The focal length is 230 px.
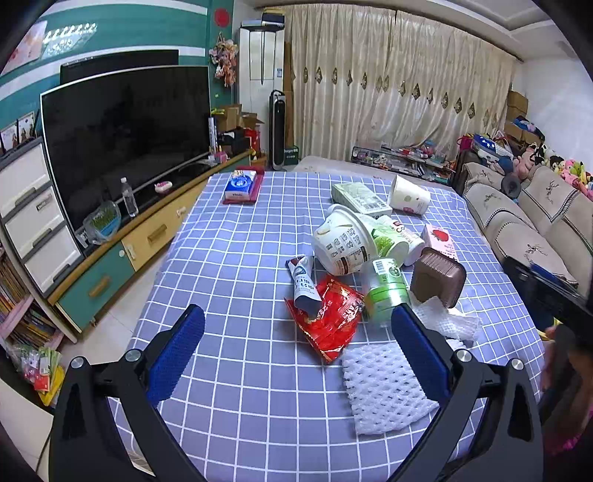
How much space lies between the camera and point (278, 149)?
7.797 feet

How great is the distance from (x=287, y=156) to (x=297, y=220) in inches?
94.29

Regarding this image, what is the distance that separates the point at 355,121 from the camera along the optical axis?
2.475m

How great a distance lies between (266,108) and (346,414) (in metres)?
2.623

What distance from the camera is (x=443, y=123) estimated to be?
2072 millimetres

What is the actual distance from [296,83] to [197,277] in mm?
2903

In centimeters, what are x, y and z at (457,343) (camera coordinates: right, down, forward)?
(19.6, 11.8, 20.2)

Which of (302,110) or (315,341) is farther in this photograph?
(302,110)

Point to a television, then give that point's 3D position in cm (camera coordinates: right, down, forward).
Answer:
[125, 141], at (-106.4, -65.2, 103.6)

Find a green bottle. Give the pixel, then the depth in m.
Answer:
[385, 292], 0.222 m

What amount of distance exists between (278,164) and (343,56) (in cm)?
161.0

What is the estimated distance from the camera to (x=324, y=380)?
190 mm

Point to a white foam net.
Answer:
[385, 389]

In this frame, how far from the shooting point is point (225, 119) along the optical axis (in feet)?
5.729

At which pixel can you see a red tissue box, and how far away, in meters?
(259,184), 0.490 meters

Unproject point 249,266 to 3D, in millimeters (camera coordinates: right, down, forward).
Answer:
(-62, 30, 313)

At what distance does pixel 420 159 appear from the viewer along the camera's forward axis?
2.204 m

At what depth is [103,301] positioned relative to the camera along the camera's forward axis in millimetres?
880

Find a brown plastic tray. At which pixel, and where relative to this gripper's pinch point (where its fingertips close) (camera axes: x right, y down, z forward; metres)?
[437,278], offset (0.162, 0.004, 0.089)

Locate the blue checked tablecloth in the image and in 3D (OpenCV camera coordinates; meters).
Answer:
(241, 241), at (-0.084, -0.005, 0.355)

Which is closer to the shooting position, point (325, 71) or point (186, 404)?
point (186, 404)

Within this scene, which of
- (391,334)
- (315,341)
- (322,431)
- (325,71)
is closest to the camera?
(322,431)

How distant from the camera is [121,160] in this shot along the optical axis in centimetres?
105.8
